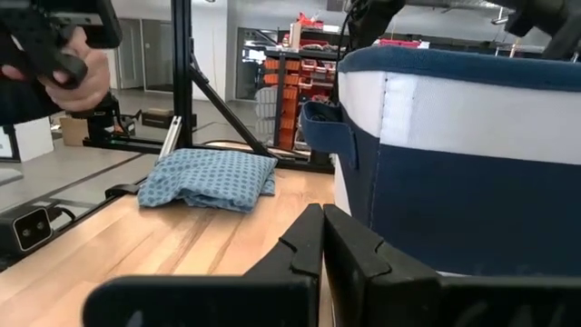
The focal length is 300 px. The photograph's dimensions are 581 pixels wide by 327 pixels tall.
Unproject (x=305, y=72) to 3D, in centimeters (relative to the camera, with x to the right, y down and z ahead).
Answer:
(10.9, -73.2, 231.8)

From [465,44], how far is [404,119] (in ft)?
14.408

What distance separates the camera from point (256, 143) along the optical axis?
733 millimetres

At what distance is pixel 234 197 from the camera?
48.0 cm

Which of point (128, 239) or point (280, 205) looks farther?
point (280, 205)

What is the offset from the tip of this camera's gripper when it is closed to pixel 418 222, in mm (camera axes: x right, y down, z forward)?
(48, 8, 27)

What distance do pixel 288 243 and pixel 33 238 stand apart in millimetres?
437

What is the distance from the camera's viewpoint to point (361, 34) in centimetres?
58.2

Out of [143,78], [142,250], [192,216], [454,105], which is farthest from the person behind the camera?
[143,78]

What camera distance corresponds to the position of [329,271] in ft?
0.303

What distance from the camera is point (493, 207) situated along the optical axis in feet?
0.421

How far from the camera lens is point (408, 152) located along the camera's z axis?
0.125 meters

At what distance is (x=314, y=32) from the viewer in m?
2.993

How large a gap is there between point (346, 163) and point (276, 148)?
68.0 cm

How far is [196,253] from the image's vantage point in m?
0.391

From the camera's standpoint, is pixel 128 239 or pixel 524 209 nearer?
pixel 524 209

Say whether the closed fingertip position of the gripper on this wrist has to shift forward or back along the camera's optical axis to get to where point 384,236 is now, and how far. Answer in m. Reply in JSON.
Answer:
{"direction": "forward", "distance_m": 0.034}

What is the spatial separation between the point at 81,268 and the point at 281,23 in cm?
451.9

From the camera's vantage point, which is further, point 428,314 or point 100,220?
point 100,220

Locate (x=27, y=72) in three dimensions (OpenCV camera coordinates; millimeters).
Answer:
(-271, -95, 299)

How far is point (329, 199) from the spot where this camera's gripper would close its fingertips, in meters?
0.486

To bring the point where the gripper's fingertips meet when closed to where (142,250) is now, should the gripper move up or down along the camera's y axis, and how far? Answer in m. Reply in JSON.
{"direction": "down", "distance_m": 0.095}

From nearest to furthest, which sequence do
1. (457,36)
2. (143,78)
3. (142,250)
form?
(142,250)
(457,36)
(143,78)

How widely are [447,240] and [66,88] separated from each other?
1.234 feet

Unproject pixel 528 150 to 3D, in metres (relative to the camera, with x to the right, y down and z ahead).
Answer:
(0.095, -0.006, 0.116)

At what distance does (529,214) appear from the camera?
0.127 metres
